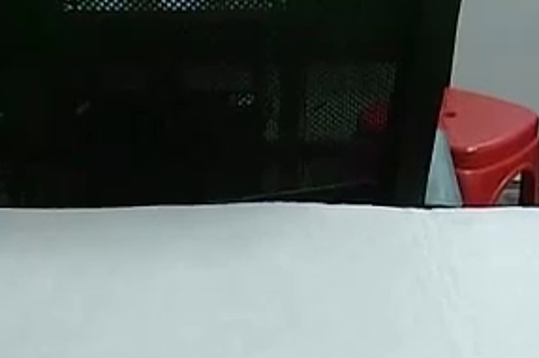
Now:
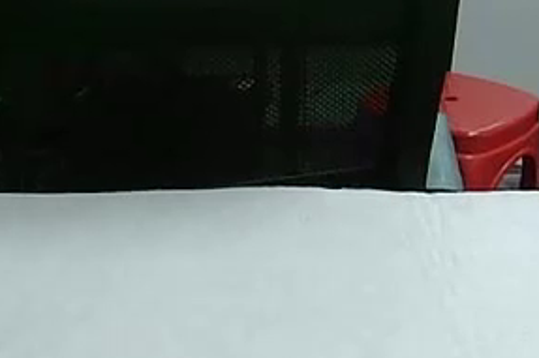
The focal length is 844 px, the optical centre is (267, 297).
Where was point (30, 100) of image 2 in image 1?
[32, 115]
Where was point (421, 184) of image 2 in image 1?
[420, 200]
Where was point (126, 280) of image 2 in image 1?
[127, 294]
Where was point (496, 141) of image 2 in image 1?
[495, 156]
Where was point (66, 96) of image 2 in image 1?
[67, 112]
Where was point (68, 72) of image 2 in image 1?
[69, 88]
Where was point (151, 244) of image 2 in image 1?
[151, 259]
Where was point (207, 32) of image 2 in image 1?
[207, 49]
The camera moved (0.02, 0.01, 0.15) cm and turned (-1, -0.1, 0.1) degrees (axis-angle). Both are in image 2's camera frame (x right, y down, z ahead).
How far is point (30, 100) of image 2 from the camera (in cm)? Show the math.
Match in image 1: (32, 115)
Lens distortion: small
With the camera's turn undone = (32, 115) rotated by (1, 0.1, -0.1) degrees = (32, 100)
Shift in x = 32 − 30 = 2 px, too small to triangulate
Estimated depth ≈ 62.8 cm
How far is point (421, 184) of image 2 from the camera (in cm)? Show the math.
Match in image 1: (420, 200)
Lens distortion: small
With the camera's turn undone = (420, 200) rotated by (1, 0.1, -0.1) degrees = (422, 185)
Shift in x = 422 − 421 = 1 px, too small to triangulate
Estimated depth ≈ 68.6 cm
